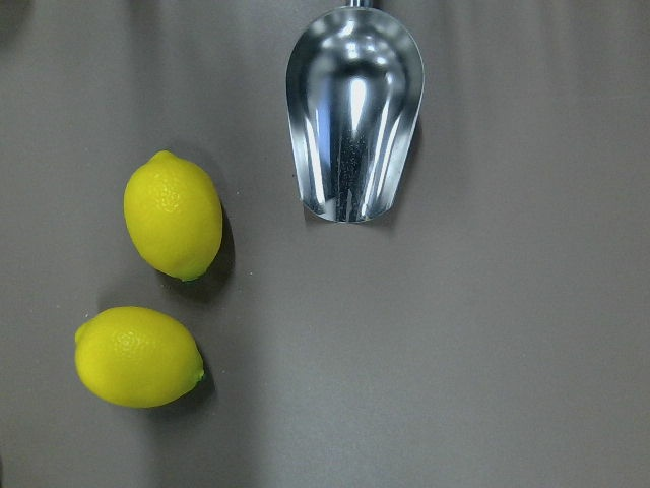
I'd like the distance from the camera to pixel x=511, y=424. 14.6 inches
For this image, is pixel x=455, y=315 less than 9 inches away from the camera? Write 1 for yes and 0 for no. 0
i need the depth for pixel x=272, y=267 14.7 inches
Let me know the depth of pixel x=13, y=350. 14.9 inches
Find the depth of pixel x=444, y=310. 14.6 inches
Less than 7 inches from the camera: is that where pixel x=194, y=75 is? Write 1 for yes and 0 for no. 0
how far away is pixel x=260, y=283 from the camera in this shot 14.7 inches
